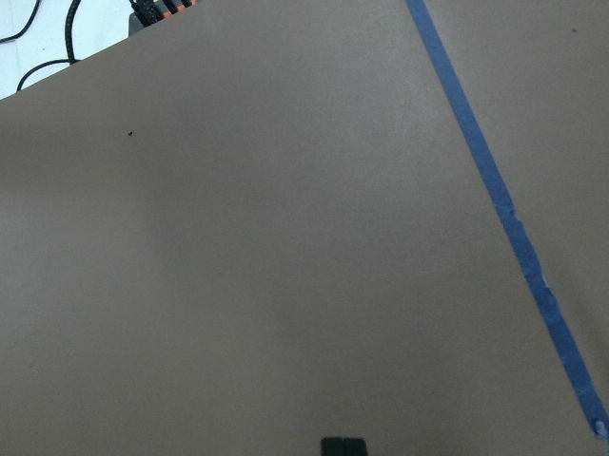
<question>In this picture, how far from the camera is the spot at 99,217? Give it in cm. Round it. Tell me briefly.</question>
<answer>Somewhere near 31 cm.</answer>
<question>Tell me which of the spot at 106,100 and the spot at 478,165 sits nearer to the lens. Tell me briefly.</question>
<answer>I'd say the spot at 478,165.</answer>
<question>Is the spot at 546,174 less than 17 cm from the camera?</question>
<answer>nope</answer>
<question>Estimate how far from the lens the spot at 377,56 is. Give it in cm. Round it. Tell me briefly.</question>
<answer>About 29 cm.</answer>
